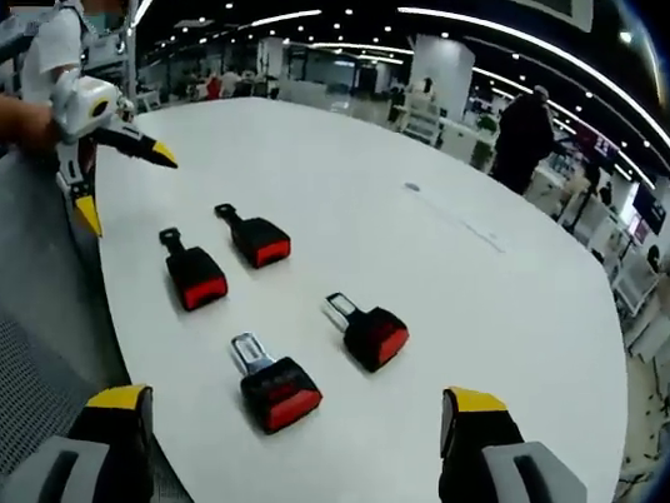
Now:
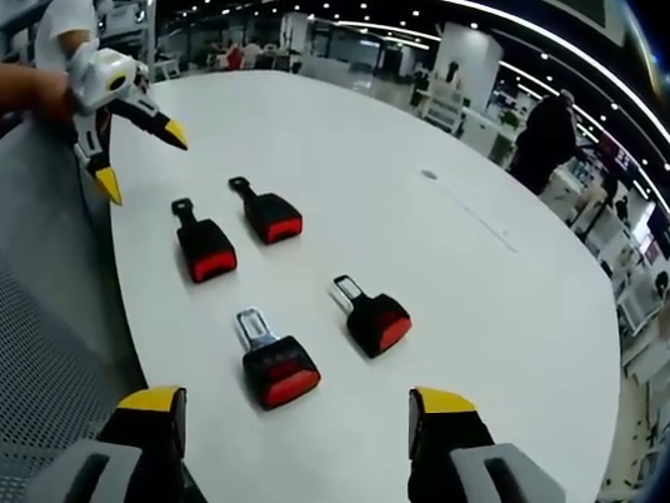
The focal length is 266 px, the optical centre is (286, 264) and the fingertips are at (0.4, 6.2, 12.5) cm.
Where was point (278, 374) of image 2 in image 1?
[277, 397]
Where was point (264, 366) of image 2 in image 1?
[263, 389]
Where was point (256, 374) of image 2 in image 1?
[255, 398]
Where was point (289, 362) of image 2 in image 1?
[287, 384]
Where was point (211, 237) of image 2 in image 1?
[201, 264]
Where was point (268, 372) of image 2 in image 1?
[267, 395]
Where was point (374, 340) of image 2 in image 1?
[373, 355]
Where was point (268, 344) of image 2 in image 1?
[265, 367]
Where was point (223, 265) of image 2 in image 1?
[213, 292]
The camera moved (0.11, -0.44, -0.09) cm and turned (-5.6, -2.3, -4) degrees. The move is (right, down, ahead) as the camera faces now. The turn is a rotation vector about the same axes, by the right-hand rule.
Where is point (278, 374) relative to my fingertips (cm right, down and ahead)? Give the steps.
Same point in image 1: (277, 397)
Lens distortion: too large to triangulate
Depth by eye ≈ 19.0 cm
Right of the camera ≈ -0.6 cm
Down from the camera ≈ 8.4 cm
From the fingertips = (right, down, depth) - fingertips = (-0.6, 8.4, 19.0) - (0.4, 6.2, 12.5) = (-1.0, 2.2, 6.5) cm
Between the fingers? no
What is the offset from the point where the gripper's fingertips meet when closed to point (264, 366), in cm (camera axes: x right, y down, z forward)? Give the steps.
Same point in image 1: (263, 389)
Lens distortion: too large to triangulate
Depth by eye ≈ 19.3 cm
Right of the camera ≈ -1.7 cm
Down from the camera ≈ 7.8 cm
From the fingertips = (right, down, depth) - fingertips = (-1.7, 7.8, 19.3) - (0.4, 6.2, 12.5) = (-2.1, 1.6, 6.8) cm
Between the fingers? no
